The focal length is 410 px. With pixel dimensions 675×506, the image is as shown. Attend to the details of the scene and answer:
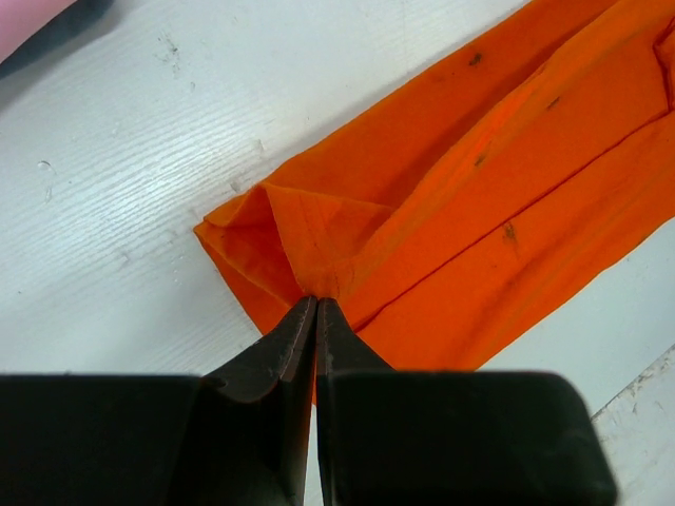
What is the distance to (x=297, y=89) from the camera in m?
0.260

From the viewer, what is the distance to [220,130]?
0.250 m

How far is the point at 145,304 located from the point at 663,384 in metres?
0.458

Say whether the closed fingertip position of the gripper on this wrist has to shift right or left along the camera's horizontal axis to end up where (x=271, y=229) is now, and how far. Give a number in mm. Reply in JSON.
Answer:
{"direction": "left", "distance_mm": 31}

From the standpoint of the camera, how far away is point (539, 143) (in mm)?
314

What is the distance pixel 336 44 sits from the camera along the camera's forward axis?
264 millimetres

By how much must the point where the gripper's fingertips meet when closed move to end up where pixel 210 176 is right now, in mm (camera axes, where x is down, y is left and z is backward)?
(-68, 69, -102)

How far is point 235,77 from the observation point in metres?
0.249

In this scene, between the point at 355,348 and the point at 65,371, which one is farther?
the point at 65,371

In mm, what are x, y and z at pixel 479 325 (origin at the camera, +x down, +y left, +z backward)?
(50, -111, -312)

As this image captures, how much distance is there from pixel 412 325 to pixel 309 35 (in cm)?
20.6

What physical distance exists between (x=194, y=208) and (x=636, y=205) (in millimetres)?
353

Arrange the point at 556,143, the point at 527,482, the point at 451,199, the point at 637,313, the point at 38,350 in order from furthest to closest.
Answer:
the point at 637,313, the point at 556,143, the point at 451,199, the point at 38,350, the point at 527,482

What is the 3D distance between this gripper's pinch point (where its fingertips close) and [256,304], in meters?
0.121

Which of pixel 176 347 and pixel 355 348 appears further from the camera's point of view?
pixel 176 347

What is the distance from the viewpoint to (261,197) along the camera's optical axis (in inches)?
9.11

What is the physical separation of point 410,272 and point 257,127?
0.465ft

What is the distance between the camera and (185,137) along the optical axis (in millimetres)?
245

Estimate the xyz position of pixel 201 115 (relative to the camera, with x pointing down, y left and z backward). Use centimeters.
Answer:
(-8.6, 7.9, -24.6)

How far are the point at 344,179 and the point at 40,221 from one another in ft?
0.589

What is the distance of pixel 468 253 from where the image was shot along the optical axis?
30.5 cm

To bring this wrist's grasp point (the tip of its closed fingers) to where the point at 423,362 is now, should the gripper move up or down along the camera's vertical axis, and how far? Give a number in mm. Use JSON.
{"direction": "down", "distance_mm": 59}

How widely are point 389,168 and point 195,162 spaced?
12.6cm

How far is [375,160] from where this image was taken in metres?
0.277

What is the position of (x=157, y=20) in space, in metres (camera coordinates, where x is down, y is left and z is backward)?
(-0.137, 0.100, -0.234)

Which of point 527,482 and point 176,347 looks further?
point 176,347

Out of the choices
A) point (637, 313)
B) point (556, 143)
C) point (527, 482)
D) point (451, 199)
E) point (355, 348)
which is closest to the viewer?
point (527, 482)
